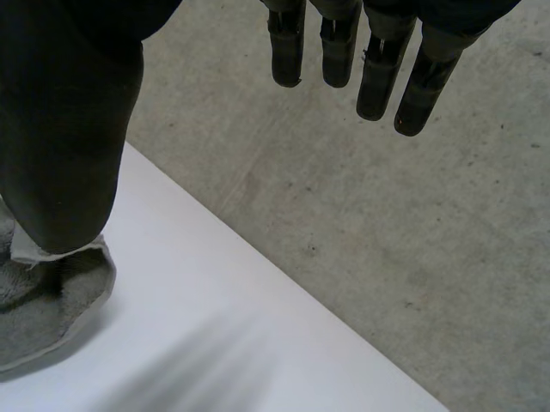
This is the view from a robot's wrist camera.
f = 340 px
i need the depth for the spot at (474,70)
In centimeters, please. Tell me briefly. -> About 56.8 cm.
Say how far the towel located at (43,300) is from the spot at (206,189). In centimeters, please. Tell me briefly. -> 48.2 cm or so.
